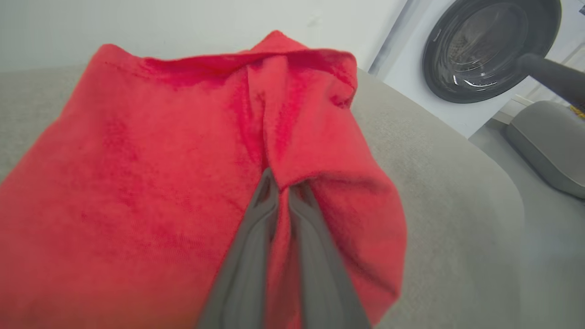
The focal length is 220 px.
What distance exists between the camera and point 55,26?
33.1 cm

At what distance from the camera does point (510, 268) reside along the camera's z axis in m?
0.217

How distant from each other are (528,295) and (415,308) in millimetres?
145

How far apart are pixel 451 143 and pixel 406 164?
0.165 meters

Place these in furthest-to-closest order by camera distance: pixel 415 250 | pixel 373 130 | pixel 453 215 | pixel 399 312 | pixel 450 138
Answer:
1. pixel 450 138
2. pixel 373 130
3. pixel 453 215
4. pixel 415 250
5. pixel 399 312

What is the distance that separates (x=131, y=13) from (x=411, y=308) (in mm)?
569

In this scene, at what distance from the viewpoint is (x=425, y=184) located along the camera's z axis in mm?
268

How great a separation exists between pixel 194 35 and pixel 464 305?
602 mm

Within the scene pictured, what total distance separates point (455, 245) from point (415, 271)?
7.5cm

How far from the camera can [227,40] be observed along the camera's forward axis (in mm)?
528

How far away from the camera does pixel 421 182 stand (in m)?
0.266

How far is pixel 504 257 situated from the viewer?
0.742 feet

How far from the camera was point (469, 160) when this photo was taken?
354mm

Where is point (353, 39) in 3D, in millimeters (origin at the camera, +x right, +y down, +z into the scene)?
(233, -434, 812)

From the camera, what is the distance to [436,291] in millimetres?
175

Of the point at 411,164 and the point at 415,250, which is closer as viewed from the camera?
the point at 415,250

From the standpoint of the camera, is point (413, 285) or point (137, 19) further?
point (137, 19)

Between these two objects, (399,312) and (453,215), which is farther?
(453,215)

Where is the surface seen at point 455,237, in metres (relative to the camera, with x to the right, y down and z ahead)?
(0.171, 0.083, 0.224)

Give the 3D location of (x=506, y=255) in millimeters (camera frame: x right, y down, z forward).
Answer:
(237, 107, 229)

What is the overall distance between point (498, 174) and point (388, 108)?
202 millimetres

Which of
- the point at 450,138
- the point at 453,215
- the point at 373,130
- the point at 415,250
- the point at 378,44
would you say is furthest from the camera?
the point at 378,44

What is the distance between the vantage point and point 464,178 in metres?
0.311
